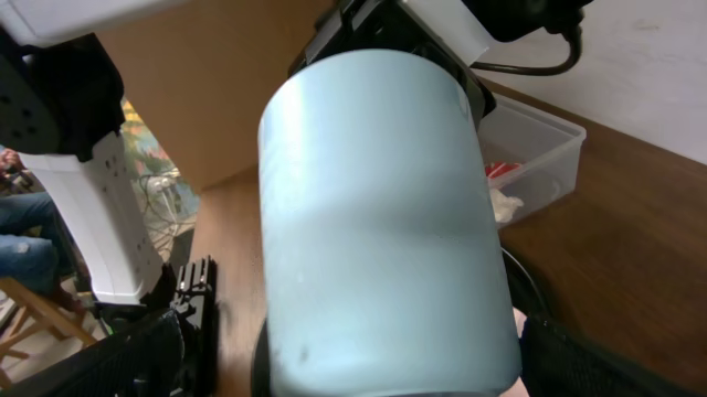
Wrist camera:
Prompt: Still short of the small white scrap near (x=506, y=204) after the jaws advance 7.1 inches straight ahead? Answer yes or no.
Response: Yes.

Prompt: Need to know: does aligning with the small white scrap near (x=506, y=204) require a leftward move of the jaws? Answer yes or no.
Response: No.

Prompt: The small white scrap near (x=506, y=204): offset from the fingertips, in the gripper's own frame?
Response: 8.2 inches right, 5.4 inches down and 14.5 inches forward.

